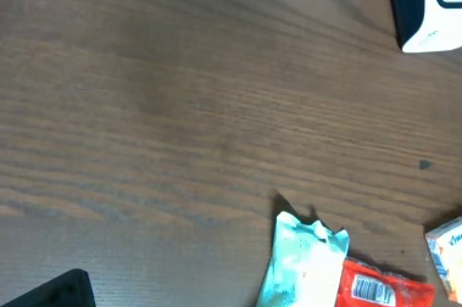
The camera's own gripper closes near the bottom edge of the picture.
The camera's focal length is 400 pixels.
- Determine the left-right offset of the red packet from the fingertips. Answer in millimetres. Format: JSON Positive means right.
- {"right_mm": 99}
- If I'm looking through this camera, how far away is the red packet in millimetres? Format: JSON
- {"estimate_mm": 364}
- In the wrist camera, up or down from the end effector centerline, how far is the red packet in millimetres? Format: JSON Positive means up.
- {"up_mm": -213}
